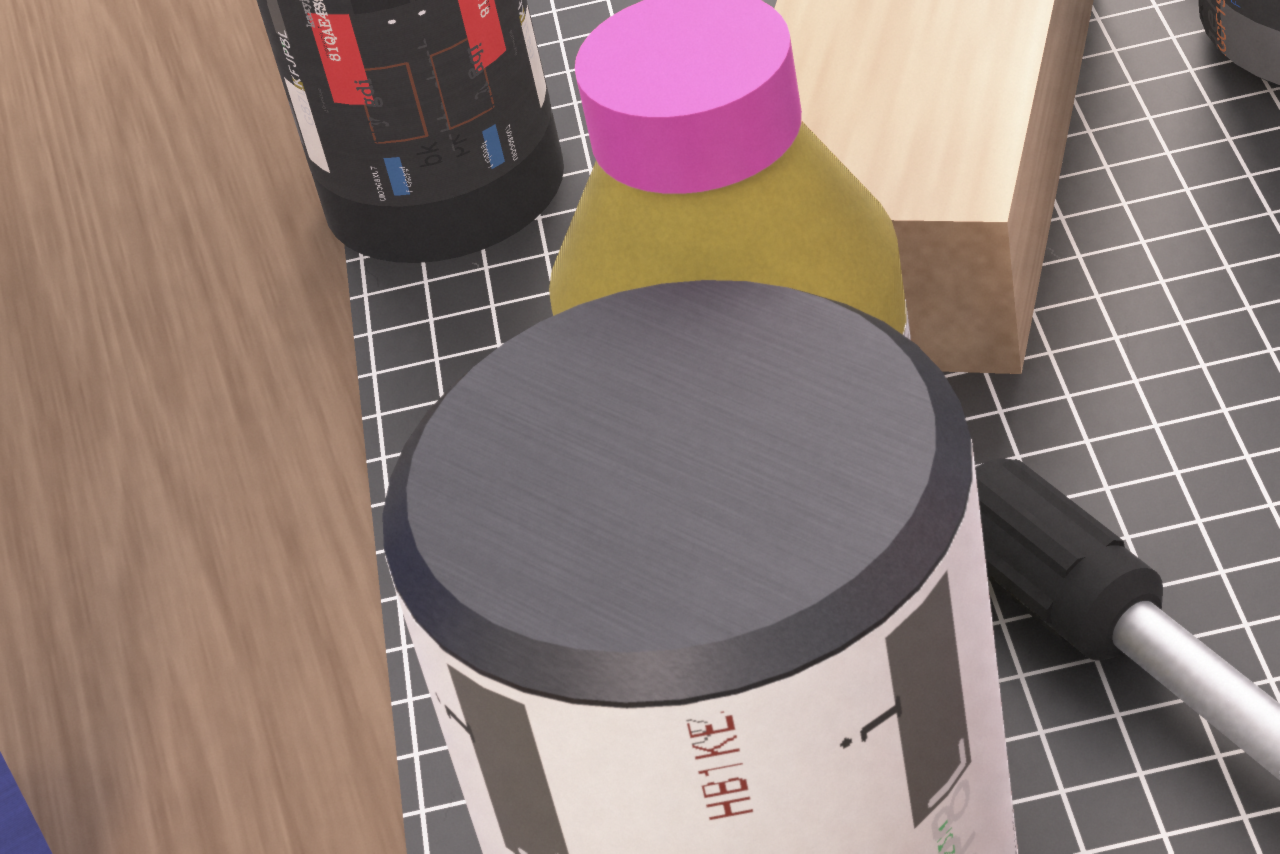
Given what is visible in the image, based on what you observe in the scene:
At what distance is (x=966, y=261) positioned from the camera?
1.538ft

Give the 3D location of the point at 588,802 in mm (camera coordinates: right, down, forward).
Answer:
(-6, 45, 313)

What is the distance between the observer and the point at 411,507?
1.057ft

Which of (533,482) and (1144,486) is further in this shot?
(1144,486)

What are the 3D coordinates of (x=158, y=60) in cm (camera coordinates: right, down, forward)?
(-11.3, -8.6, 61.5)

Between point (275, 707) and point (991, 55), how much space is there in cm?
18.2

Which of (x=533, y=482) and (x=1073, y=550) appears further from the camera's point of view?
(x=1073, y=550)

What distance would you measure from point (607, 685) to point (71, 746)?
7.33 inches

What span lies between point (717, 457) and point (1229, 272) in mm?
206

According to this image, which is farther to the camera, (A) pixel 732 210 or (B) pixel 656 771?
(A) pixel 732 210

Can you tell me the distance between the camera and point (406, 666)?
456 mm

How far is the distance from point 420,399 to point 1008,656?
0.442ft

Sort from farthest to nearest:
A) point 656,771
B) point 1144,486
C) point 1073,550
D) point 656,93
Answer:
point 1144,486
point 1073,550
point 656,93
point 656,771

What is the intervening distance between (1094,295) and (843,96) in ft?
0.20

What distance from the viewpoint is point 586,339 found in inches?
13.40

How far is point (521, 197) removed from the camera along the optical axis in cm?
53.9

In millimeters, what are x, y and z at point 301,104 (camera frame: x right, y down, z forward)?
(-68, -65, 524)

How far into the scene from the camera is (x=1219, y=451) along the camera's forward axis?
461 mm

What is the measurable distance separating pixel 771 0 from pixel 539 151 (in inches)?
3.20

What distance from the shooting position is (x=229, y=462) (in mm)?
505

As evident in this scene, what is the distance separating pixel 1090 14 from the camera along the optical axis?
56.4 centimetres

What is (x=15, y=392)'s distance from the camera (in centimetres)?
53.2

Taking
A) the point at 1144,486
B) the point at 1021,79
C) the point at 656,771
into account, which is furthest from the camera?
the point at 1021,79
